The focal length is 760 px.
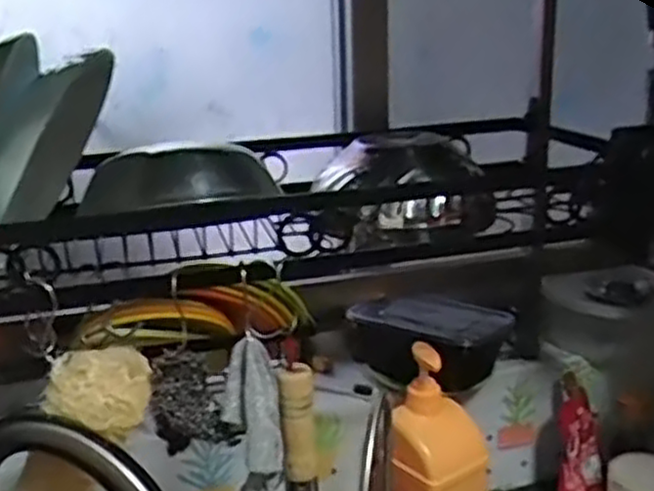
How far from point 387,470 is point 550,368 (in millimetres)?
253

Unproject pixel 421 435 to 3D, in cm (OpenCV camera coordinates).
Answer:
(9.7, 19.5, 78.4)

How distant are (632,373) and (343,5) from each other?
1.826 feet

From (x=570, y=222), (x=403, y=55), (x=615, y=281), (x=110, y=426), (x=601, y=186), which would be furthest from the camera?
(x=403, y=55)

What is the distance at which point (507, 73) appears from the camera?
846 millimetres

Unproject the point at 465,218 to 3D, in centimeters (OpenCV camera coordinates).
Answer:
(11.9, -2.3, 65.6)

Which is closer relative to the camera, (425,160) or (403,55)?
(425,160)

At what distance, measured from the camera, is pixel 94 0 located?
83.4 centimetres

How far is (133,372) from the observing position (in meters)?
0.59

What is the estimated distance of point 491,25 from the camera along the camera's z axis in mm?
826

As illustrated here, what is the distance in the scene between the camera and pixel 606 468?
0.92 metres

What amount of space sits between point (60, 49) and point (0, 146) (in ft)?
1.03

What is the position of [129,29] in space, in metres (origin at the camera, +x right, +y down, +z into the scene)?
(-0.224, -0.245, 0.860)

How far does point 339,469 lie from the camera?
0.86m

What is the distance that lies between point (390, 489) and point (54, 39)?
604mm

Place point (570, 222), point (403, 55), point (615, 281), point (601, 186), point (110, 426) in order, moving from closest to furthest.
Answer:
point (110, 426) < point (570, 222) < point (601, 186) < point (615, 281) < point (403, 55)

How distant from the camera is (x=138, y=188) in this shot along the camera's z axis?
58.6 centimetres

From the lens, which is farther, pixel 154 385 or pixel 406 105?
pixel 406 105

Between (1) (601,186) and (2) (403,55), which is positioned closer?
(1) (601,186)

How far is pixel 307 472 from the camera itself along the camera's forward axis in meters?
0.62

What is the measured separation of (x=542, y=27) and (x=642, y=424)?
0.51 metres

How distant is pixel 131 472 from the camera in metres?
0.53

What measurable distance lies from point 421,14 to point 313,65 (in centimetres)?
15.0
